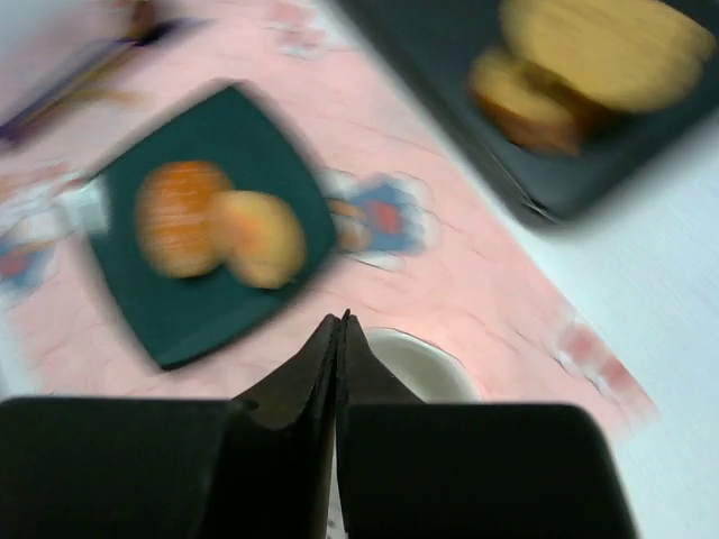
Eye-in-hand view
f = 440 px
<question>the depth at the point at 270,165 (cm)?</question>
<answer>~32.1 cm</answer>
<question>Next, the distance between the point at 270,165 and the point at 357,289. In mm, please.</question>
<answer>~111 mm</answer>
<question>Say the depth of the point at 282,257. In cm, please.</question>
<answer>~29.3 cm</answer>
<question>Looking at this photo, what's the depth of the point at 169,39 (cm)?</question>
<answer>~36.9 cm</answer>
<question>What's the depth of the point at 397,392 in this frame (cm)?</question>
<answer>~8.2 cm</answer>
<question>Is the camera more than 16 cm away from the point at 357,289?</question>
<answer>yes</answer>
